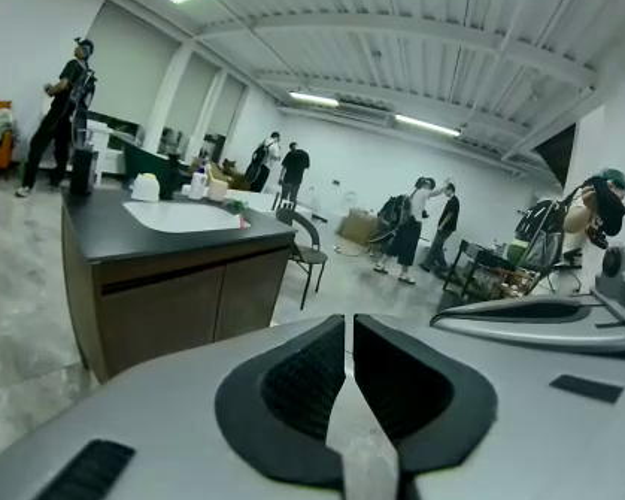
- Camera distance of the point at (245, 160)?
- That's 483.8 centimetres.
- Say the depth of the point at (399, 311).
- Depth: 219.6 centimetres.
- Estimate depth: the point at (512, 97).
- I'd estimate 175.8 centimetres.
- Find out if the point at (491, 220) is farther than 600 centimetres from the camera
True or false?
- false
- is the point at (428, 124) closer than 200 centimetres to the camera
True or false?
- false
